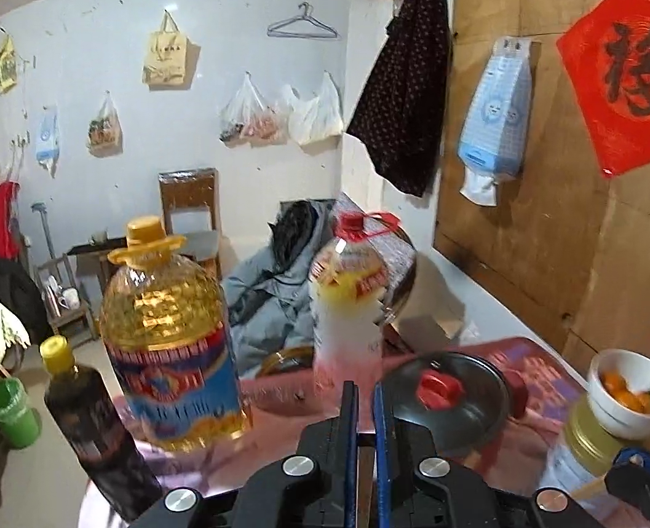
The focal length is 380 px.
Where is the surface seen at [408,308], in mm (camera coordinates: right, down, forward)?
(339, 181, 1507)

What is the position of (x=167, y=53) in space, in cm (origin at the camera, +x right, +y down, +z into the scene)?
(-90.6, -118.6, 175.9)

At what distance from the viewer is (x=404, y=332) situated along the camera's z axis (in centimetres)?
157.9

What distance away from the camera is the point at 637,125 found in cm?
44.7

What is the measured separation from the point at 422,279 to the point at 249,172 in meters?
1.425

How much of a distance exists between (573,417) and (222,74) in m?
2.326

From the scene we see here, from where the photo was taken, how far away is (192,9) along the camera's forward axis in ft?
5.905

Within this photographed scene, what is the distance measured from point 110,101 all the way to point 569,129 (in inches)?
91.90

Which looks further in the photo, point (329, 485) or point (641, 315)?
point (641, 315)

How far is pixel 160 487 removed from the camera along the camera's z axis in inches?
16.52

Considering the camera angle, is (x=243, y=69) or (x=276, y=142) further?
(x=276, y=142)

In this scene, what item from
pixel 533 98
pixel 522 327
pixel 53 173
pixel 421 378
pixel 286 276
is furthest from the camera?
pixel 53 173

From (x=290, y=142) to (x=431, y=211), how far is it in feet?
4.365

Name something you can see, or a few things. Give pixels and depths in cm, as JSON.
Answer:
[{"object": "red-capped bottle", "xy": [346, 310], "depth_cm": 44.7}, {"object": "dark sauce bottle", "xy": [88, 427], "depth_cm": 30.4}, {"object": "cooking-oil jug", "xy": [168, 341], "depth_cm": 38.7}]

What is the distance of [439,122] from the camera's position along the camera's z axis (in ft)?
3.583

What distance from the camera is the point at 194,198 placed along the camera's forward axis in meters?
2.274

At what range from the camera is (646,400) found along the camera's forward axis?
10.58 inches

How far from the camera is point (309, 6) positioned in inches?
76.30
